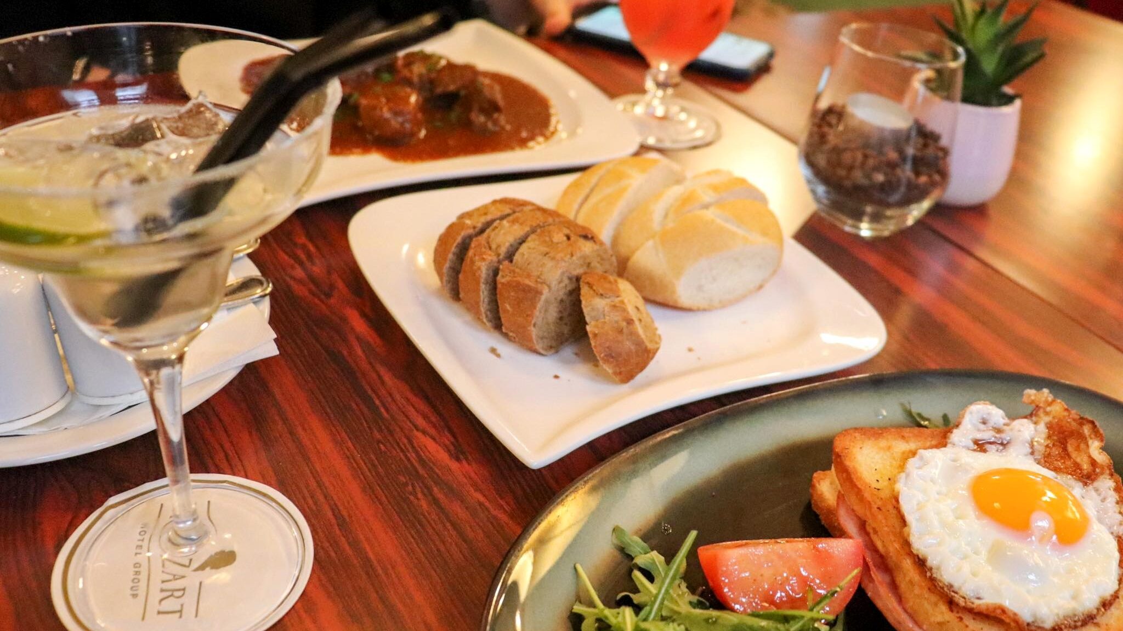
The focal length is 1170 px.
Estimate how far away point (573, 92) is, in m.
0.798
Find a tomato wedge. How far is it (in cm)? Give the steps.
Location: (781, 572)
Endpoints: (705, 575), (861, 566)
Span in the image = sqrt((861 - 705)**2 + (575 - 566)**2) = 156 px
Physical span ~ 5.9 cm
Depth = focal length * physical span / span in the image = 1170 * 5.9 / 156 = 44.2 cm
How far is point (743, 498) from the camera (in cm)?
48.0
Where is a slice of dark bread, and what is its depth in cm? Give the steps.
Location: (549, 285)
Endpoints: (519, 344), (580, 226)
Span in the image = sqrt((580 - 519)**2 + (344 - 226)**2) = 133 px
Physical span ~ 6.1 cm
Depth = focal length * physical span / span in the image = 1170 * 6.1 / 133 = 53.7 cm
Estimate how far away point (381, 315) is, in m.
0.559
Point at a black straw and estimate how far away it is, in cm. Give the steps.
Location: (298, 85)
Endpoints: (172, 209), (446, 11)
Span in the image = sqrt((446 - 172)**2 + (209 - 11)**2) = 338 px
Physical span ~ 9.5 cm
Depth = focal length * physical span / span in the image = 1170 * 9.5 / 338 = 32.9 cm
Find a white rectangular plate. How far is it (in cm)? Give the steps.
Location: (573, 376)
Endpoints: (389, 309), (874, 354)
Span in the image = sqrt((874 - 389)**2 + (354 - 309)**2) = 487 px
Physical span ~ 23.1 cm
Depth = focal length * physical span / span in the image = 1170 * 23.1 / 487 = 55.5 cm
